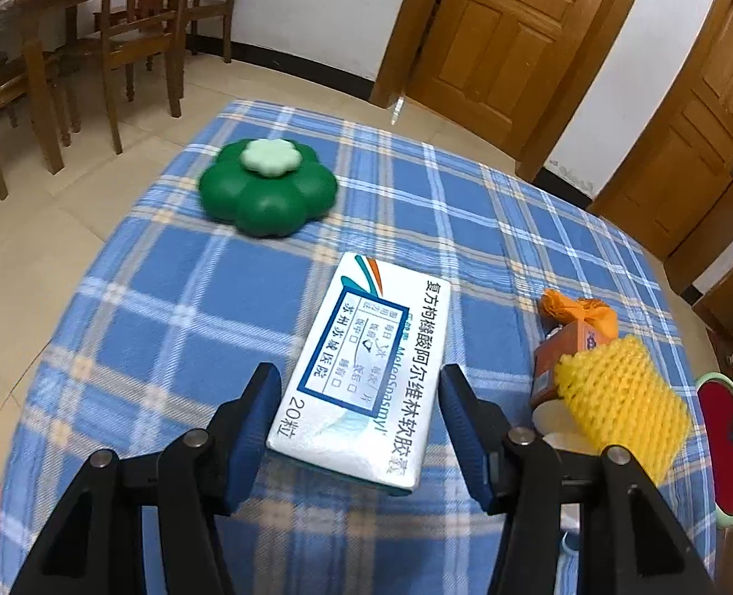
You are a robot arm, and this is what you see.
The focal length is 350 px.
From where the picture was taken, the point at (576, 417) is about 13.5 centimetres away.
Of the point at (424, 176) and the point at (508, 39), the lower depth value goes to the point at (424, 176).
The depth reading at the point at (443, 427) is 17.1 centimetres.
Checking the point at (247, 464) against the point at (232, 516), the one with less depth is the point at (247, 464).
